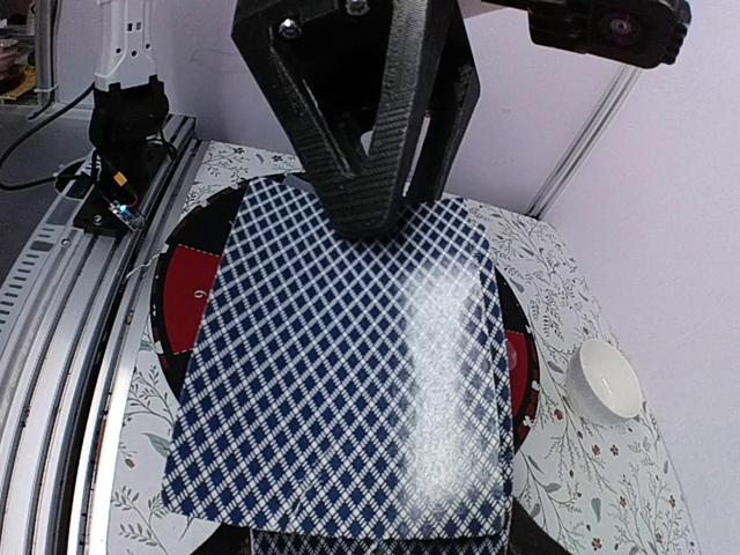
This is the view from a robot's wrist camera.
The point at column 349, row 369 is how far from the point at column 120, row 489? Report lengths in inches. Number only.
11.2

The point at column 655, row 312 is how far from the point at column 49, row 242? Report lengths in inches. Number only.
33.7

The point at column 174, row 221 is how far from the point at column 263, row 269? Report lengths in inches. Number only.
16.5

